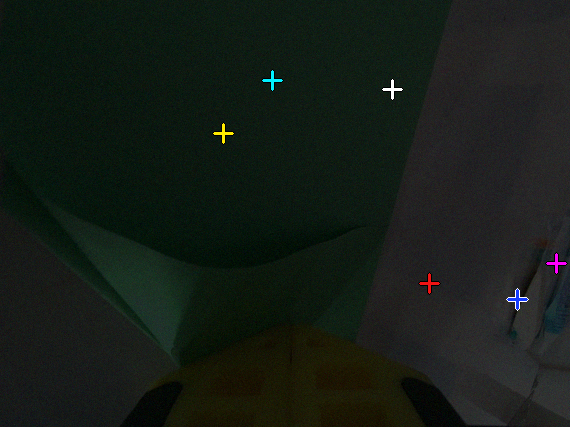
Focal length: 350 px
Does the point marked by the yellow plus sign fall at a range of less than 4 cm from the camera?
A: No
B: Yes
A
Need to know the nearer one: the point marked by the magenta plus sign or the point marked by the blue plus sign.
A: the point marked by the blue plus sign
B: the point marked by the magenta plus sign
A
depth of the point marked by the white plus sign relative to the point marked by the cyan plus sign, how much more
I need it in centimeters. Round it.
3 cm
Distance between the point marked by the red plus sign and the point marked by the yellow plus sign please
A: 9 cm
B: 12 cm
B
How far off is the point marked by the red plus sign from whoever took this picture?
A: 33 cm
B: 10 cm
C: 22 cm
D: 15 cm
D
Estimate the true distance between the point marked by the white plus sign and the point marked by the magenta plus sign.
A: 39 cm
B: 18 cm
A
